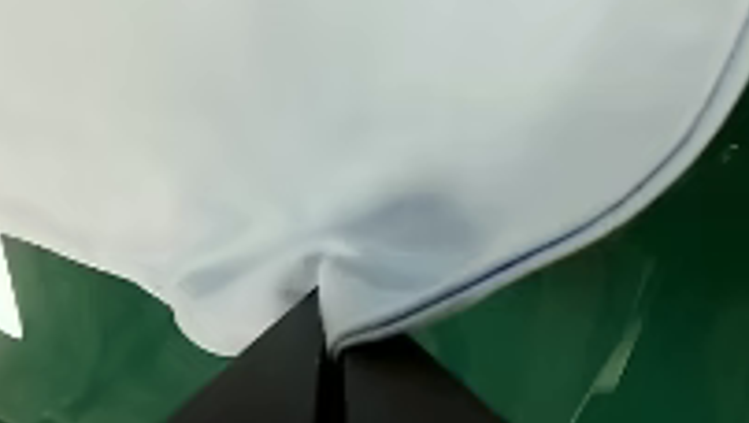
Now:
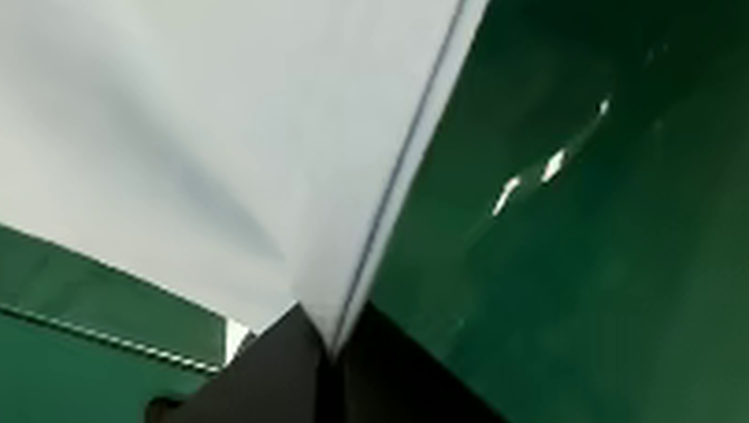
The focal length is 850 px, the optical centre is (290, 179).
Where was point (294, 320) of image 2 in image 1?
on the gripper
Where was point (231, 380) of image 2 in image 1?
on the gripper
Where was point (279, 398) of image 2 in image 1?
on the gripper
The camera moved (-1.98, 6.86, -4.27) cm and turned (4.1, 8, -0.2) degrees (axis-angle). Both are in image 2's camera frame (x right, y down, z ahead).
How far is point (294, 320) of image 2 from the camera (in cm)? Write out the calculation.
Same point in image 1: it moves with the camera, so can't triangulate
Depth by eye ≈ 14.5 cm
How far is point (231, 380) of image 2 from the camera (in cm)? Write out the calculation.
Same point in image 1: it moves with the camera, so can't triangulate
Depth by eye ≈ 11.9 cm
